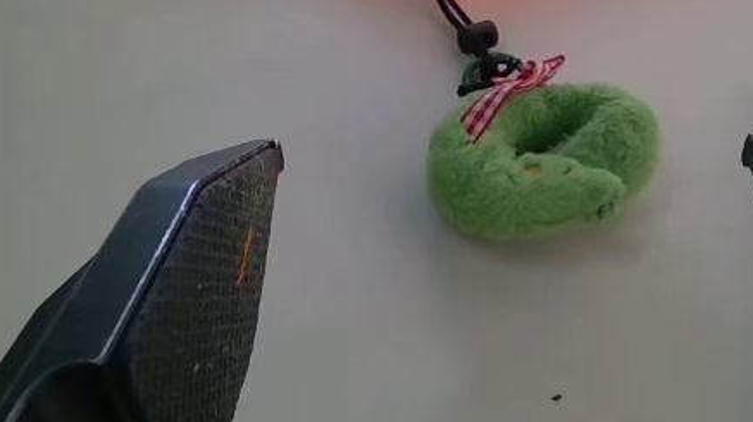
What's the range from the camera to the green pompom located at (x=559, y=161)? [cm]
17.7cm.

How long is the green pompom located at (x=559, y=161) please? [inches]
2.5in.

